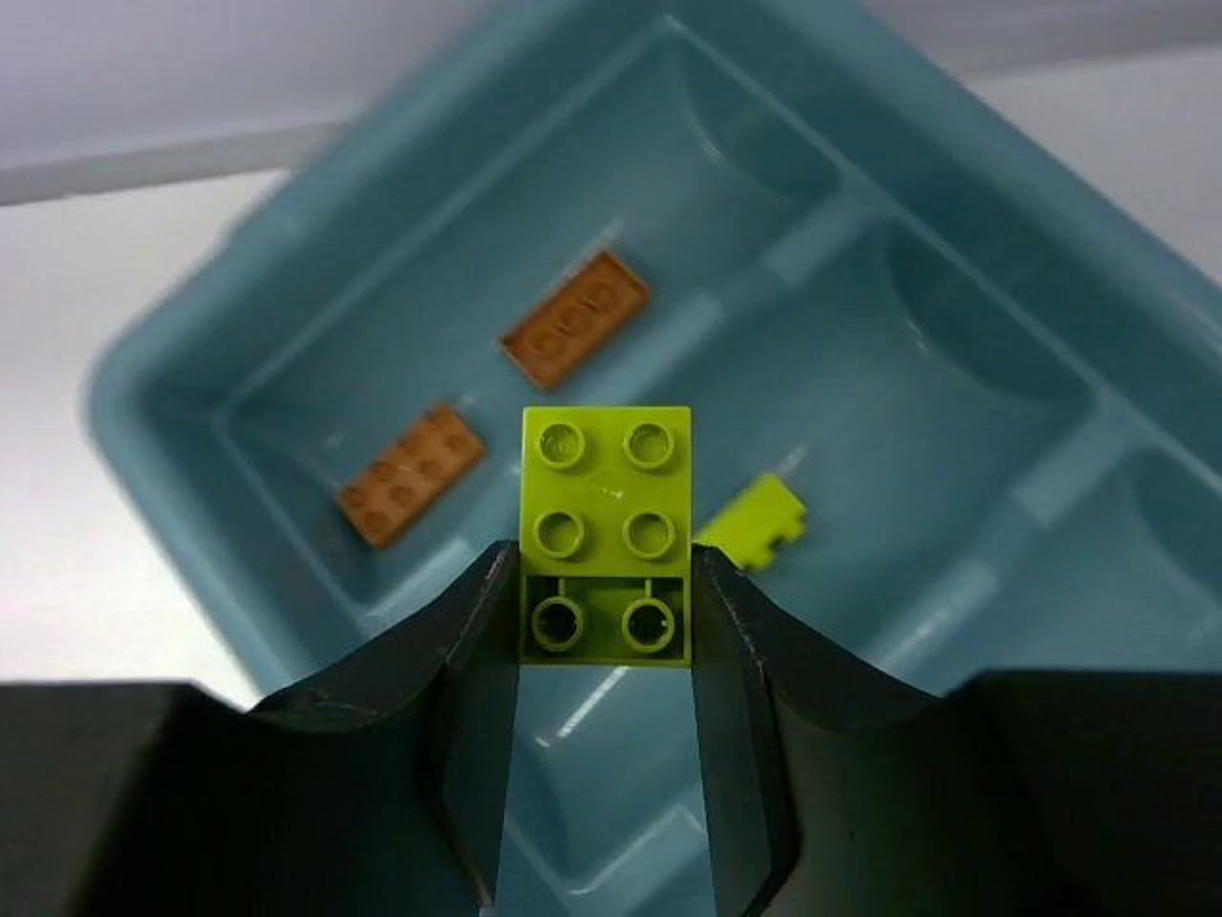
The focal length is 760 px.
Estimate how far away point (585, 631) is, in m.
0.135
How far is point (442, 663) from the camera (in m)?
0.087
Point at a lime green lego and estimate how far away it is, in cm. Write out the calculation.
Pixel: (608, 501)
Opposite edges: (606, 407), (606, 665)
Size in pixels = 665 - 407 = 258 px
Actual size ≈ 4.7 cm
Depth = focal length * actual size / size in pixels = 760 * 4.7 / 258 = 13.8 cm
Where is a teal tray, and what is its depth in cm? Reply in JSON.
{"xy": [172, 354], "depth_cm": 26.6}
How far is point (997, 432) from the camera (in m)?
0.290
